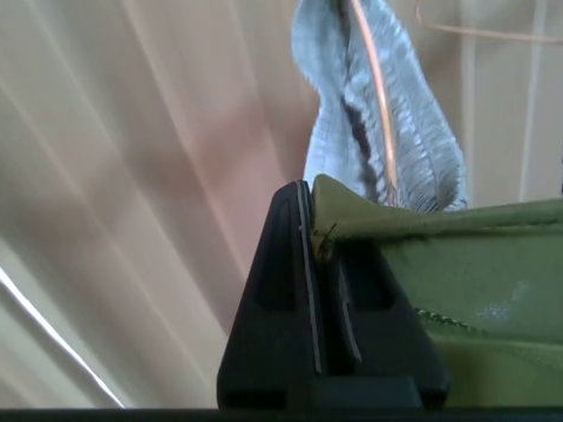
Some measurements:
Give an estimate of the distance between the spot at 72,232 and the spot at 553,155. Give it in cm.
Answer: Approximately 85.2 cm.
Which has the lower depth value, the spot at 553,155 or the spot at 43,209?
Answer: The spot at 43,209, by the look of it.
So how far away from us is the spot at 72,232 in this picture, in cm?
Answer: 39.6 cm from the camera.
Between the spot at 58,61 and the spot at 443,86, which is further from where the shot was taken?
Answer: The farther one is the spot at 443,86.
How far does the camera sit from the spot at 556,56, in cm?
Answer: 62.0 cm from the camera.
Where along the depth axis is the spot at 88,107, counting from the camera, in cm?
Answer: Roughly 35.2 cm from the viewpoint.
How far off is the spot at 43,209 from the spot at 556,56, in cm?
Answer: approx 77.7 cm
